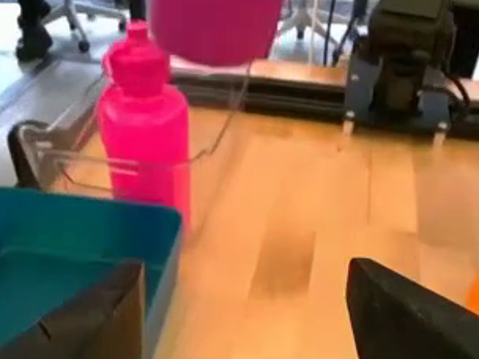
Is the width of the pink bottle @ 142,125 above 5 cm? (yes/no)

yes

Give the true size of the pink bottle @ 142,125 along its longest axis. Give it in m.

about 0.142 m

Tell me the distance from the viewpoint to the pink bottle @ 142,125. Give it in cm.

about 39.1 cm

